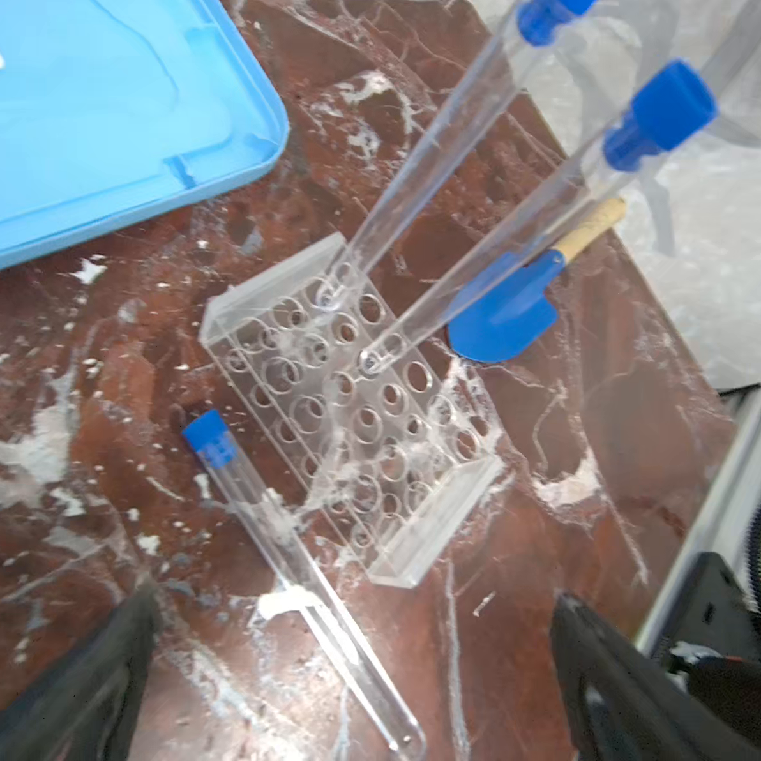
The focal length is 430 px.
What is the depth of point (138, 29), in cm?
22.8
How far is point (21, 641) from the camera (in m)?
0.144
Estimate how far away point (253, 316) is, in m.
0.211
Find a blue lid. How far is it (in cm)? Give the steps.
Pixel: (674, 108)
Endpoints: (634, 97), (676, 146)
Apparent size = √((676 − 634)² + (146 − 97)²) = 65 px
True size ≈ 1.4 cm
Depth = focal length × true size / apparent size = 430 × 1.4 / 65 = 9.3 cm
